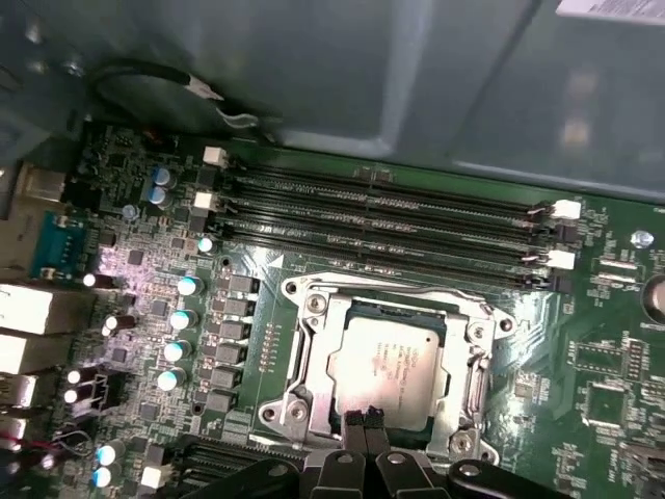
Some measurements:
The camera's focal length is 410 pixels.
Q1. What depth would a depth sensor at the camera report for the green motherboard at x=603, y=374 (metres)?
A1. I'd say 0.172m.

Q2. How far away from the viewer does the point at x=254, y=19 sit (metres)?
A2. 0.108m.

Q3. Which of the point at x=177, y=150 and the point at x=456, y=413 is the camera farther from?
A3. Looks like the point at x=177, y=150.

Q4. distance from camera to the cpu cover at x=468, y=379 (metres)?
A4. Somewhere near 0.169m.

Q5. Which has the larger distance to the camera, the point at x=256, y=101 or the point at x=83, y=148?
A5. The point at x=83, y=148 is the more distant one.

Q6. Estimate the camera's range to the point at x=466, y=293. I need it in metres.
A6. 0.176m from the camera.

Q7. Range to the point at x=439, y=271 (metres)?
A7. Close to 0.179m.

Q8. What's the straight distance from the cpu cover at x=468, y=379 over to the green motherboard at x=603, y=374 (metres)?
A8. I get 0.058m.

